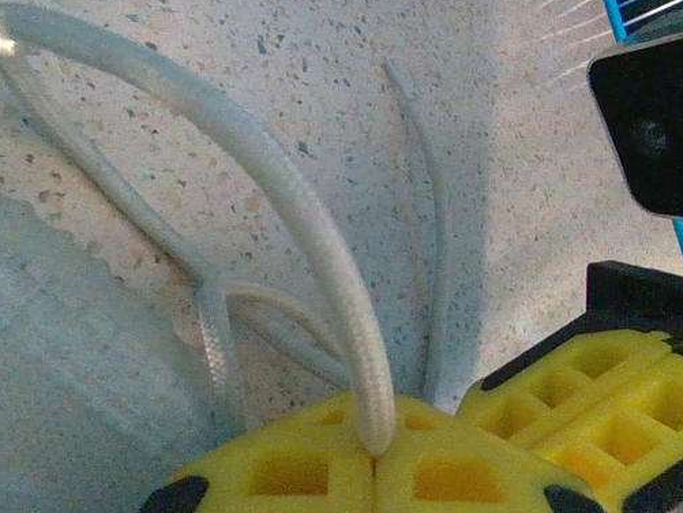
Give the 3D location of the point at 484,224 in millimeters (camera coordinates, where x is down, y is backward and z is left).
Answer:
(-14, -221, -61)

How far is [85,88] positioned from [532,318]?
19.6 cm

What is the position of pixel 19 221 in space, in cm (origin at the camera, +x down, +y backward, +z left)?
(-0.7, -10.4, 6.1)

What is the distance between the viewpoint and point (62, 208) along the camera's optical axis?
0.358ft

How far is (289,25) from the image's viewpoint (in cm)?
16.3

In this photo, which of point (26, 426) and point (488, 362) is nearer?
point (26, 426)

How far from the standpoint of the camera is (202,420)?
0.122 meters

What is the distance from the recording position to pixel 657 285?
0.424ft

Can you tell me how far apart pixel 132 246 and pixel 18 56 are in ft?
0.145

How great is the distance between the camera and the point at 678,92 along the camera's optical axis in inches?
4.07

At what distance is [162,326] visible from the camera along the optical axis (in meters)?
0.119

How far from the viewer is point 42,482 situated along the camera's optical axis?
99 millimetres

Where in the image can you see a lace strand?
(307,225)

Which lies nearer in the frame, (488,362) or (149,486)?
(149,486)

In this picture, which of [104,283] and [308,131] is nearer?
[104,283]

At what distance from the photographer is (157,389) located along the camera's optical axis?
0.116m

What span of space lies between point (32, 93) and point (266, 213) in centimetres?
6.0
